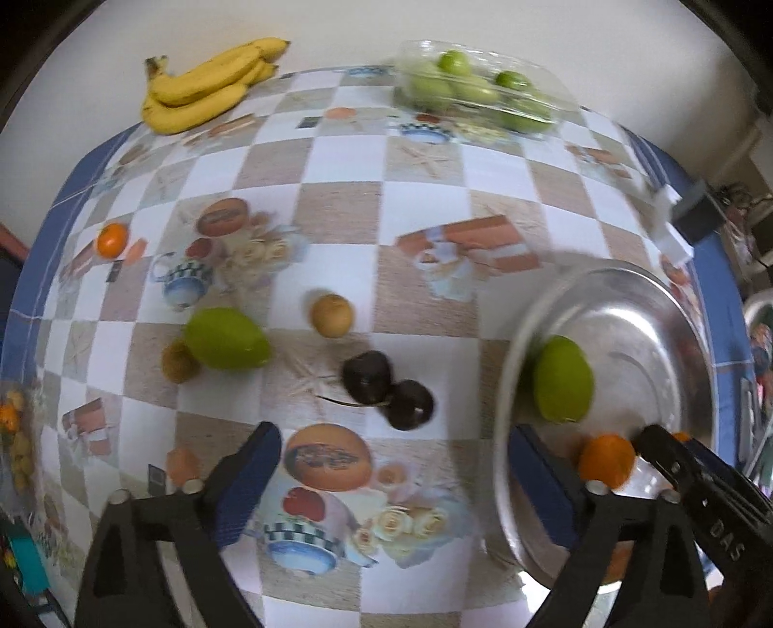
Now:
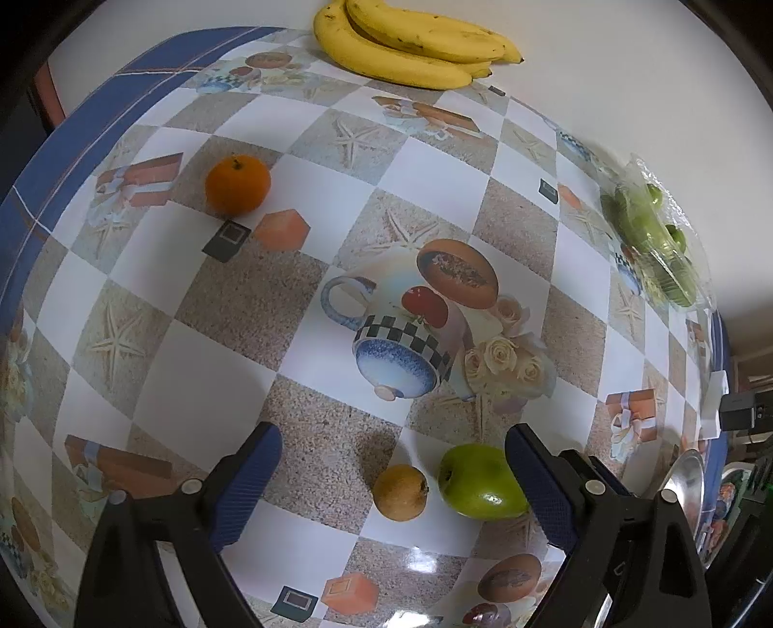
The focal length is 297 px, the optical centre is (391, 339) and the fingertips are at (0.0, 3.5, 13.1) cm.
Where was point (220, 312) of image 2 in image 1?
[114, 306]
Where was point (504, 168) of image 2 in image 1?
[267, 131]
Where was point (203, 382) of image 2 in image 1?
[110, 344]
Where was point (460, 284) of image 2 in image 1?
[222, 223]
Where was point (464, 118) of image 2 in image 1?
[246, 116]
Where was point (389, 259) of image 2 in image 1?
[181, 234]
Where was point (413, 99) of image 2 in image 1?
[212, 127]
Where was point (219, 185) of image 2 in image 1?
[102, 247]
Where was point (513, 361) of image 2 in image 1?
[260, 250]
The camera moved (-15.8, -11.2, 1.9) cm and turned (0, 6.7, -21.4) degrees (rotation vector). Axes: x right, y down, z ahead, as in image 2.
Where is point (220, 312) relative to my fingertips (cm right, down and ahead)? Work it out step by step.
Same point in image 1: (114, 306)
Lens distortion: too large to triangulate
Depth: about 13.3 cm
Right of the camera: about -8.7 cm
Down from the camera: about -1.4 cm
From the fingertips = (right, down, depth) - fingertips = (-8.7, -1.4, 13.3) - (0.0, 3.5, 13.1) = (-8.7, -4.9, 0.2) cm
Between the fingers? no
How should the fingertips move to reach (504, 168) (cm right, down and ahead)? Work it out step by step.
Same point in image 1: (267, 131)
Lens distortion: too large to triangulate
Depth: about 20.1 cm
Right of the camera: about 9.2 cm
Down from the camera: about -14.0 cm
From the fingertips = (right, down, depth) - fingertips = (9.2, -14.0, 20.1) - (0.0, 3.5, 13.1) = (9.2, -17.5, 7.0) cm
Between the fingers? no
